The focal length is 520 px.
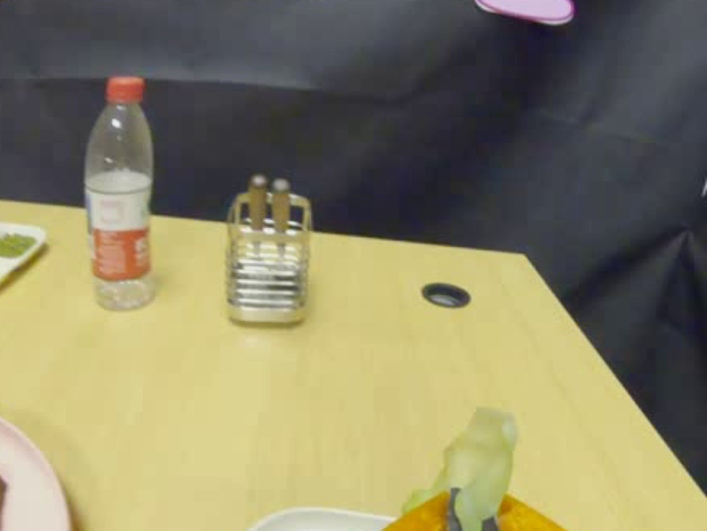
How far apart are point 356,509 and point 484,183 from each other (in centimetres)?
67.3

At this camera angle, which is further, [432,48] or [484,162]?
[484,162]

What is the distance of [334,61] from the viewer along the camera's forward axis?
2.415 feet

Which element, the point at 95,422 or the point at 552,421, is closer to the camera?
the point at 95,422

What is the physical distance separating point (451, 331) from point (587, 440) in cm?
19.8

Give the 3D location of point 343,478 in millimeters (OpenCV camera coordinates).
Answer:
(-13, 153, 302)

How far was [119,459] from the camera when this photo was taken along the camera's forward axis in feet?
0.94

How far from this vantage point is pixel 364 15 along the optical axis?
706 mm

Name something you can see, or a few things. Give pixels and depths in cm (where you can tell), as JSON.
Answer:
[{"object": "round pink plate", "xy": [45, 523]}, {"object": "shiny metal rack holder", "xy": [270, 263], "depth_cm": 47.2}, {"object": "light wooden table", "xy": [348, 387], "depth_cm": 40.5}, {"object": "red cap", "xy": [127, 90], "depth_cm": 39.5}]

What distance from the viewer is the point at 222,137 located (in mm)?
774

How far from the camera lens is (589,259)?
847 mm

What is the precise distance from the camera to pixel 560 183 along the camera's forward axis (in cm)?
80.9

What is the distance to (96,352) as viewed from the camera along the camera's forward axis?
397mm

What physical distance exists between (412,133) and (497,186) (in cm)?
17.6

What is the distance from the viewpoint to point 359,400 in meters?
0.39

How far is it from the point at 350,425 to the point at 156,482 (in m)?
0.15

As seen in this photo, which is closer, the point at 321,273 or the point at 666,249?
the point at 321,273

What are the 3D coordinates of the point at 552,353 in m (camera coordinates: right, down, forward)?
(0.197, 0.104, 0.487)
